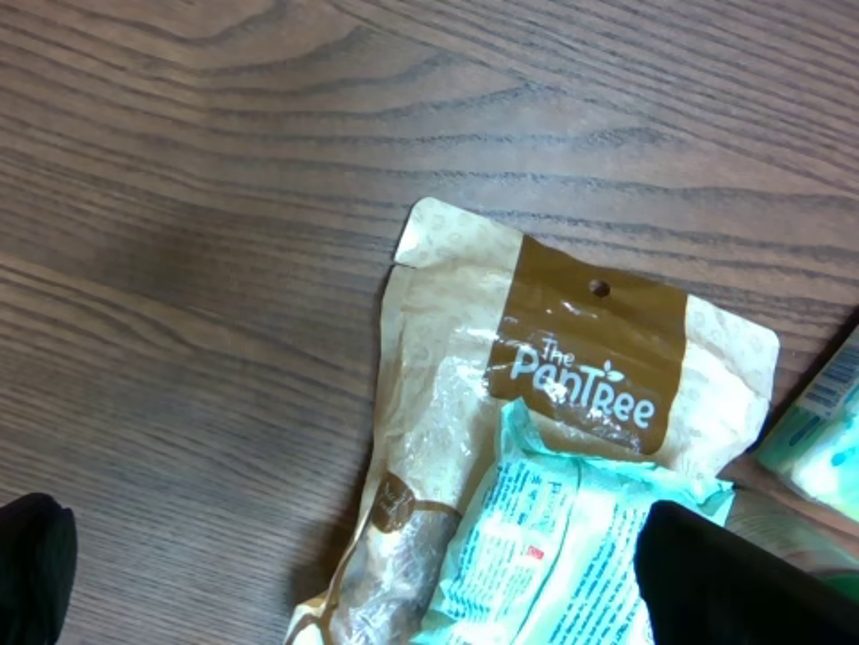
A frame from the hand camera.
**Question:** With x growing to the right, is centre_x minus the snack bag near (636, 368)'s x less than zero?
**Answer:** Yes

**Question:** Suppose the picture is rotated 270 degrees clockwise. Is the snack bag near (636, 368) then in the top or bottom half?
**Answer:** Top

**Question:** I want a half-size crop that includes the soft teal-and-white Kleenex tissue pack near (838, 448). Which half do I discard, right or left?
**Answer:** Left

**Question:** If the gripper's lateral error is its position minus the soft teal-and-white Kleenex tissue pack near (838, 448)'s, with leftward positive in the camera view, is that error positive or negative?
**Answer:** Positive

